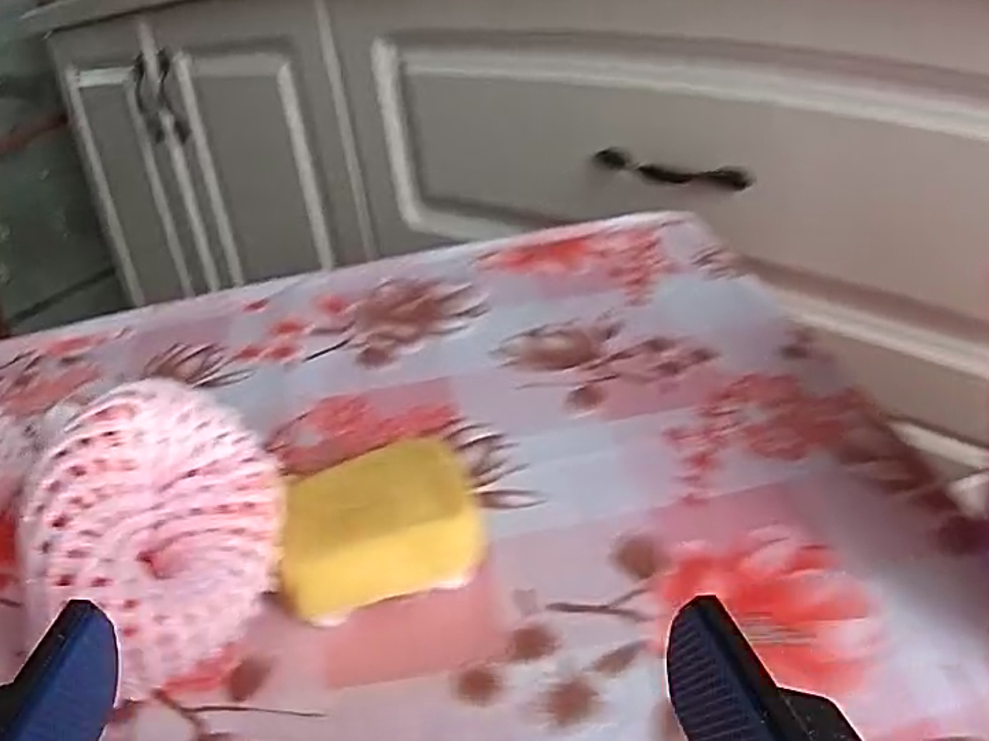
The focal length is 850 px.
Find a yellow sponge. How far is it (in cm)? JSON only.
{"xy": [390, 520], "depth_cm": 26.4}
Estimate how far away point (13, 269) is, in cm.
158.6
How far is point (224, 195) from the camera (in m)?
1.117
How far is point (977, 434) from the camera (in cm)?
50.7
